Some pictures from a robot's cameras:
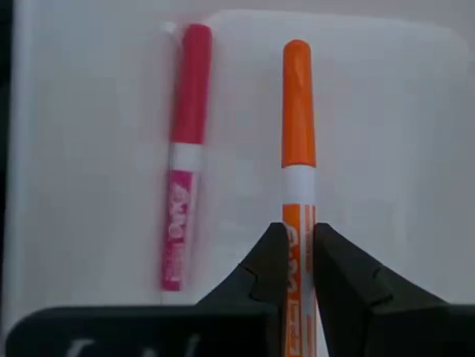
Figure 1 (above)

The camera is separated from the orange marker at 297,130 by 110 millimeters.
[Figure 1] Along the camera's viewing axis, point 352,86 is 140 millimeters out.
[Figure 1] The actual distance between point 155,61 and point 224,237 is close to 83 millimeters.
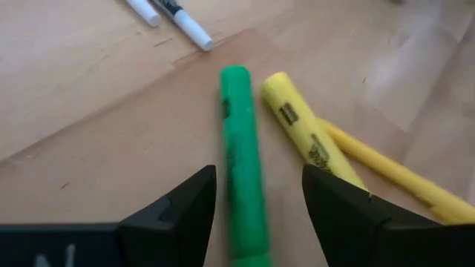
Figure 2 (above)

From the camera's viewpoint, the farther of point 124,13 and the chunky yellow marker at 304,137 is point 124,13.
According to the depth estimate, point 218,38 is 165 millimeters from the camera.
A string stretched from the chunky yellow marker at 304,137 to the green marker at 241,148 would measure 35 millimeters.
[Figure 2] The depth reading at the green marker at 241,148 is 116 millimeters.
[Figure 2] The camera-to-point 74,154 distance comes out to 106 millimeters.
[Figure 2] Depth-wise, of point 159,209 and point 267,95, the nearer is point 159,209.
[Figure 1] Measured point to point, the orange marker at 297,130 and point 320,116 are 37 millimeters apart.
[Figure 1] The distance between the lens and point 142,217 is 153 millimeters.
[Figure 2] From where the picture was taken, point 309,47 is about 188 millimeters away.
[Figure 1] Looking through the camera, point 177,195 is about 142 millimeters away.
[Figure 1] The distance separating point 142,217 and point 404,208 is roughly 115 millimeters.
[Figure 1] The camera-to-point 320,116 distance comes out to 142 millimeters.
